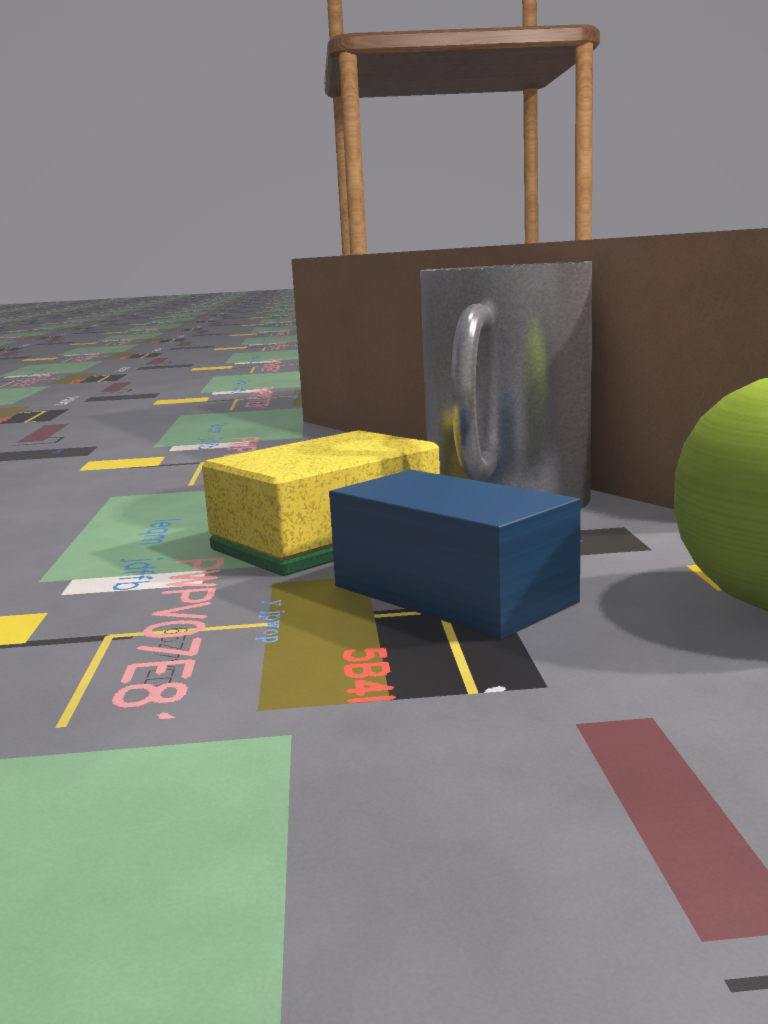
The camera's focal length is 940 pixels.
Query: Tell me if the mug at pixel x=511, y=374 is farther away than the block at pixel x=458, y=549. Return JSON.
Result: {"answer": true}
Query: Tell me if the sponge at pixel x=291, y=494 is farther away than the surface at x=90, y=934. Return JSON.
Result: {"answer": true}
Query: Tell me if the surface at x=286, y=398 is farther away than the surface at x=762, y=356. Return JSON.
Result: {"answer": true}
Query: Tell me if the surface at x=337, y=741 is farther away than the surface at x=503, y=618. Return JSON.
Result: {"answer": false}
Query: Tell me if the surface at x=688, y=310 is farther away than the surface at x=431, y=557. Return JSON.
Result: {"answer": true}
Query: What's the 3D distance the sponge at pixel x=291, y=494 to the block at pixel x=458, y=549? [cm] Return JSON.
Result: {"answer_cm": 8.6}
